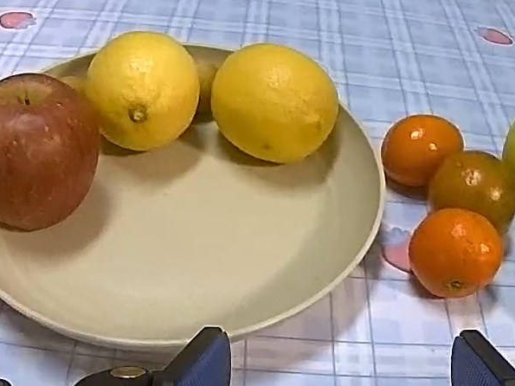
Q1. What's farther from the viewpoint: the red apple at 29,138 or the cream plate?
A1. The cream plate

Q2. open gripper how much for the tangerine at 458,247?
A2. 4.0 cm

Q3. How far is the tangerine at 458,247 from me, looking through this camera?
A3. 26.2 cm

